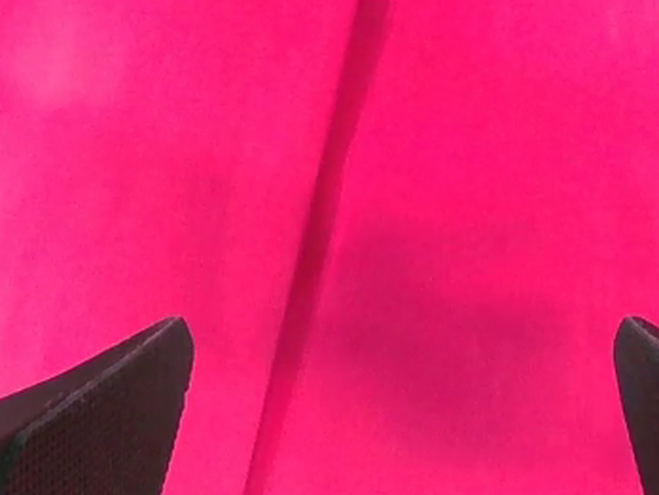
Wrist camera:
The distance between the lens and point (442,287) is 6.9 inches.
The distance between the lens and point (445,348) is 7.0 inches.
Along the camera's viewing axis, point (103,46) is 6.7 inches out.
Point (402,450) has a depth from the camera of 7.4 inches.
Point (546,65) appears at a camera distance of 6.2 inches.
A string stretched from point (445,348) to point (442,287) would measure 0.6 inches.
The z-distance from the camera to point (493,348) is 7.0 inches.
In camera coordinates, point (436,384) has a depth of 7.1 inches.
